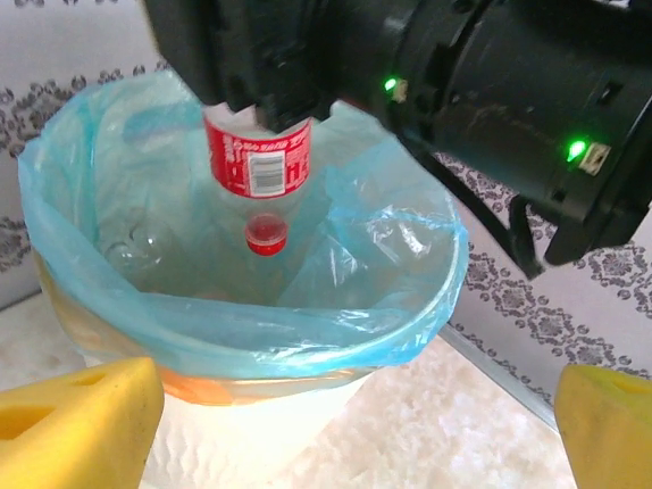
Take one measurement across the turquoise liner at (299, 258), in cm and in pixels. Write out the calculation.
True size ≈ 23.6 cm
Endpoints: (22, 199), (459, 293)
Size in the image = sqrt((459 - 22)^2 + (293 - 199)^2) = 447 px
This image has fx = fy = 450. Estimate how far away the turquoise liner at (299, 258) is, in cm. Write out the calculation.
Depth = focal length * true size / size in the image = 450 * 23.6 / 447 = 23.8 cm
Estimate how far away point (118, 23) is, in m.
0.399
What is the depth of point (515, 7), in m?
0.117
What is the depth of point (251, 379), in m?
0.201
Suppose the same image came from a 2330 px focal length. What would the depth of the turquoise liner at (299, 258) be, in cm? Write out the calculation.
Depth = focal length * true size / size in the image = 2330 * 23.6 / 447 = 123.0 cm
